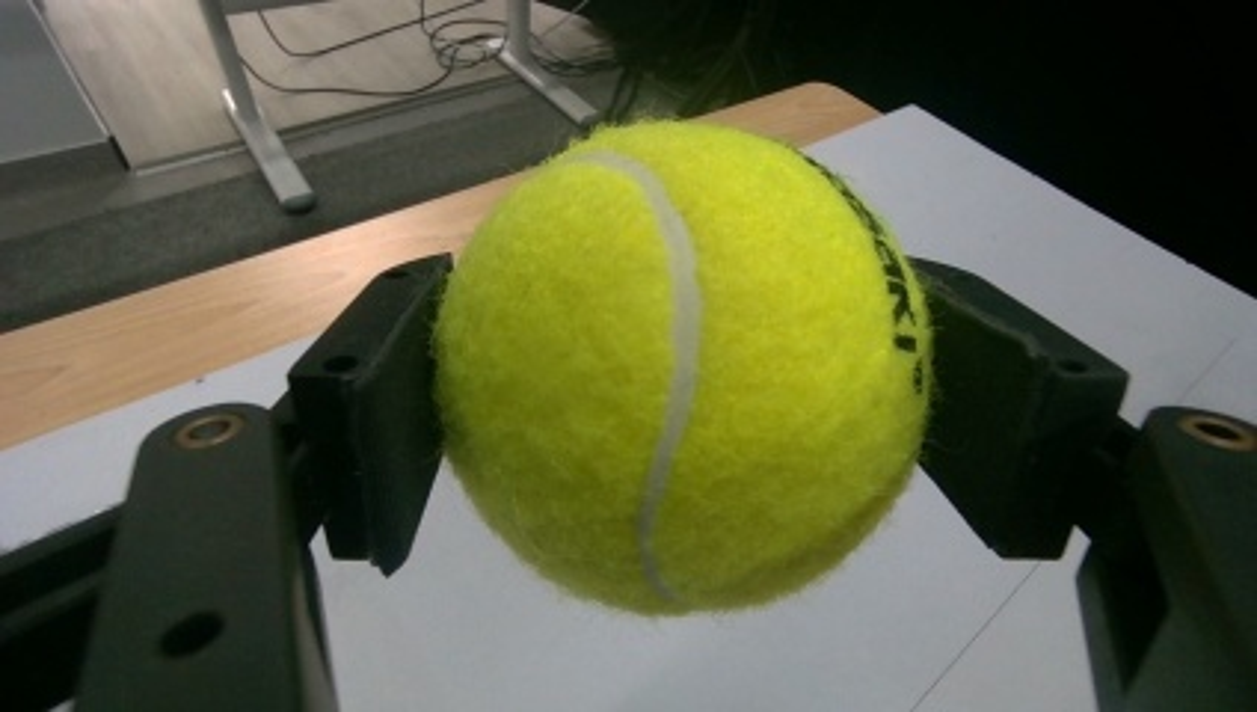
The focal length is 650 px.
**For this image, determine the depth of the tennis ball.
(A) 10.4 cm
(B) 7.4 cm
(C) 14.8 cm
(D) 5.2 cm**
B

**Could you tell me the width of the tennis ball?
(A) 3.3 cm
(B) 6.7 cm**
B

